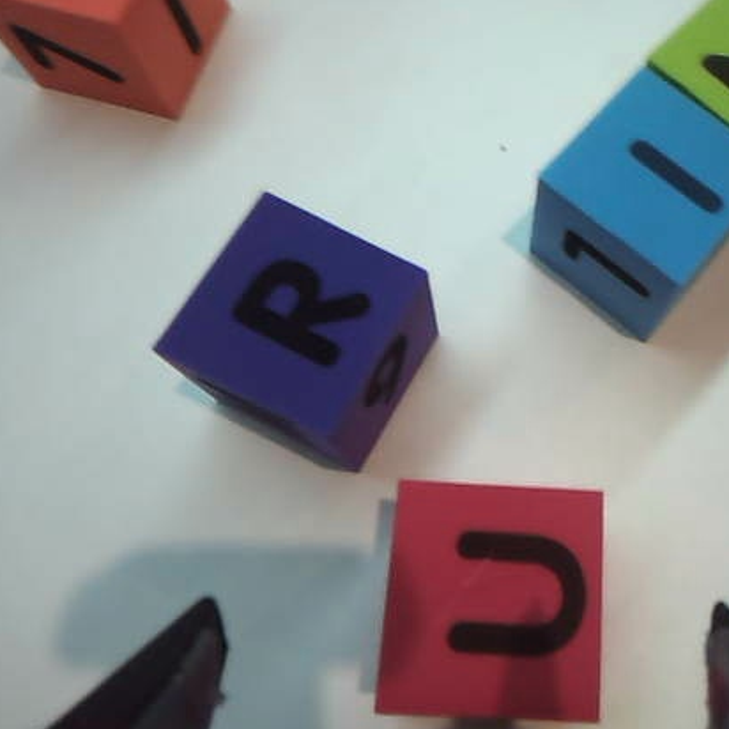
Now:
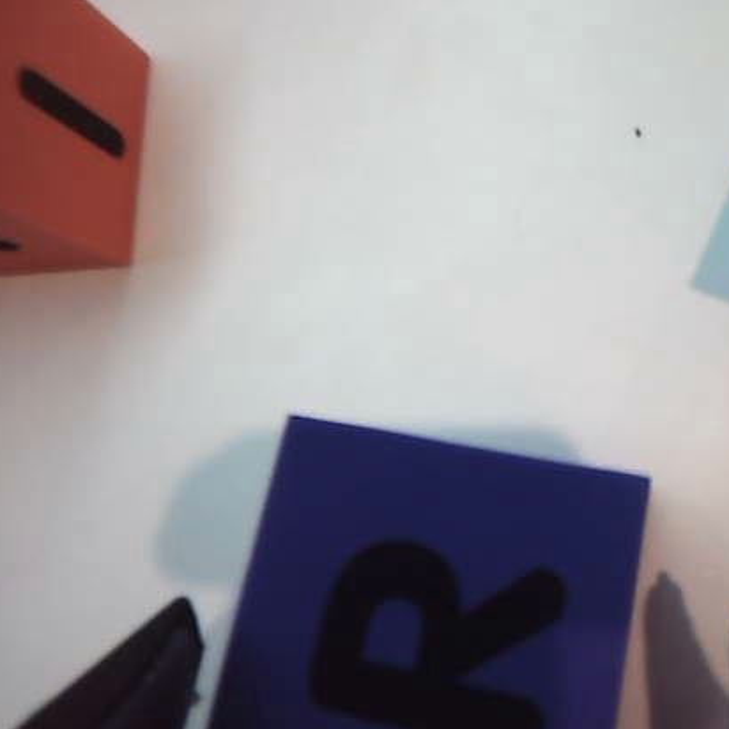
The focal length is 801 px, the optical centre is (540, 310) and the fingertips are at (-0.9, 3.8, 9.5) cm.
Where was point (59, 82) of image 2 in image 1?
[182, 0]
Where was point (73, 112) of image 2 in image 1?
[184, 20]
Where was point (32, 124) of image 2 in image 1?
[162, 17]
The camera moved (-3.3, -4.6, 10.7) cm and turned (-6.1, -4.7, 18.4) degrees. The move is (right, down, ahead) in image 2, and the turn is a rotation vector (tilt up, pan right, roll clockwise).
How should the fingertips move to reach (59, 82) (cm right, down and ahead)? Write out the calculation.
In image 1: (182, 0)
Lens distortion: small
With the camera's turn undone = (182, 0) rotated by (6.1, 4.7, -18.4) degrees = (153, 34)
Shift in x = 153 − 59 = 94 px
Pixels from centre = 153 − 540 = -387 px
Depth = (focal length × move right − pixels from centre × move ahead) / shift = (801 × (-3.3) − (-387) × 10.7) / 94 = (-2643.3 − (-4140.9)) / 94 = 1497.6 / 94 = 15.9 cm
Right of the camera = (x − centre x) × depth / focal length = (59 − 540) × 15.9 / 801 = -9.5 cm
Down from the camera = (y − centre y) × depth / focal length = (82 − 310) × 15.9 / 801 = -4.5 cm
Offset = (right, down, depth) − fingertips = (-9.5, -4.5, 15.9) − (-0.9, 3.8, 9.5) = (-8.6, -8.3, 6.4) cm
Between the fingers? no
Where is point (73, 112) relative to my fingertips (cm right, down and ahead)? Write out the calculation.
In image 1: (184, 20)
Lens distortion: small
With the camera's turn undone = (184, 20) rotated by (6.1, 4.7, -18.4) degrees = (162, 53)
Shift in x = 162 − 73 = 89 px
Pixels from centre = 162 − 540 = -378 px
Depth = (focal length × move right − pixels from centre × move ahead) / shift = (801 × (-3.3) − (-378) × 10.7) / 89 = (-2643.3 − (-4044.6)) / 89 = 1401.3 / 89 = 15.7 cm
Right of the camera = (x − centre x) × depth / focal length = (73 − 540) × 15.7 / 801 = -9.2 cm
Down from the camera = (y − centre y) × depth / focal length = (112 − 310) × 15.7 / 801 = -3.9 cm
Offset = (right, down, depth) − fingertips = (-9.2, -3.9, 15.7) − (-0.9, 3.8, 9.5) = (-8.3, -7.7, 6.2) cm
Between the fingers? no
